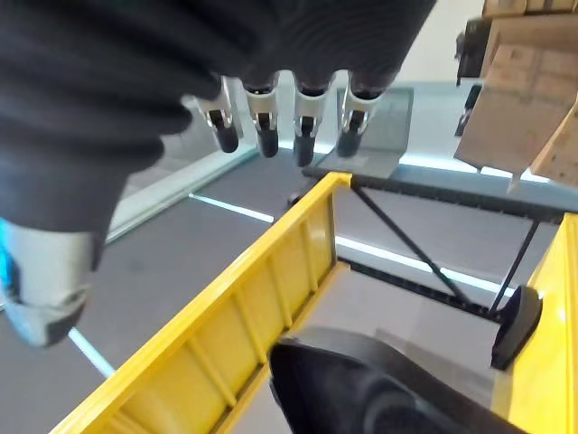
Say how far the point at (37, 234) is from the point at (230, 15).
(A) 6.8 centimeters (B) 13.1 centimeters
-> (B)
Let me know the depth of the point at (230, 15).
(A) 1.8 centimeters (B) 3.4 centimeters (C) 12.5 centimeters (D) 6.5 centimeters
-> (D)
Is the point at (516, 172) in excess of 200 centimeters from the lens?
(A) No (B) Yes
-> (A)
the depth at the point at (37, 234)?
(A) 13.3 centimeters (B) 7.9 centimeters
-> (A)
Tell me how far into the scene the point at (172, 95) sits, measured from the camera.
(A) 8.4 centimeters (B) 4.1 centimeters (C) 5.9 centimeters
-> (A)
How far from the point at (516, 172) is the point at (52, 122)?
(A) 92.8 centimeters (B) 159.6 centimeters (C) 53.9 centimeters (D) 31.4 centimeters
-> (B)
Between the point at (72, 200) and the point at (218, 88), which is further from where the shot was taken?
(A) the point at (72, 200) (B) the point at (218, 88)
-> (A)
